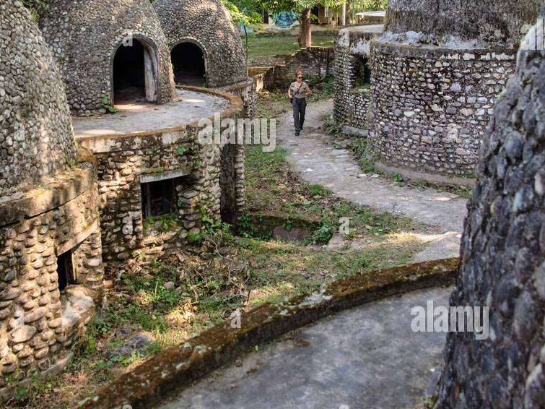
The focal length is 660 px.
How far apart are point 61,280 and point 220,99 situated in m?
6.66

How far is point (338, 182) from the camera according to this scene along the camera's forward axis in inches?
633

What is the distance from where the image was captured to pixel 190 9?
60.8 ft

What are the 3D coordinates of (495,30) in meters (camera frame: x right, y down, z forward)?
(4.96, -3.87, 14.72)

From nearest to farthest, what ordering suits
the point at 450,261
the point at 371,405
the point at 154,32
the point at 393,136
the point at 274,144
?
the point at 371,405 → the point at 450,261 → the point at 154,32 → the point at 393,136 → the point at 274,144

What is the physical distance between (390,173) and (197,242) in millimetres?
6354

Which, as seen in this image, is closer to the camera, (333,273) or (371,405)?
(371,405)

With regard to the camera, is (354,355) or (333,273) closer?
(354,355)

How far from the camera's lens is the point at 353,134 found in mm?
20733

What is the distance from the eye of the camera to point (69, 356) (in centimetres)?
818

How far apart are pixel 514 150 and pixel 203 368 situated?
9.74ft

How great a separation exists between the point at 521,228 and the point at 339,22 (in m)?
39.8

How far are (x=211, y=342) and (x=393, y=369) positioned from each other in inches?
56.7

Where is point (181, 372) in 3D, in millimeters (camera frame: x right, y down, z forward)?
(-692, 1266, 5021)

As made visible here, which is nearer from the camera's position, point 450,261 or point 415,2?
point 450,261

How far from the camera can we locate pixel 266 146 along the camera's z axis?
19.9 m

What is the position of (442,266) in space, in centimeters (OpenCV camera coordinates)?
(173, 62, 684)

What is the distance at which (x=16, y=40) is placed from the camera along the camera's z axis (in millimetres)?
7714

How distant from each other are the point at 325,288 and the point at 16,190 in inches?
149

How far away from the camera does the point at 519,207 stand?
3.21 m

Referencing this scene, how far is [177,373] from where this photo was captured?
4992 mm

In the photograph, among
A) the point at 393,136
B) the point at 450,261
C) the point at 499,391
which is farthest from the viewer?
the point at 393,136

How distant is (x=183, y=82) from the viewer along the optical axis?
19837mm
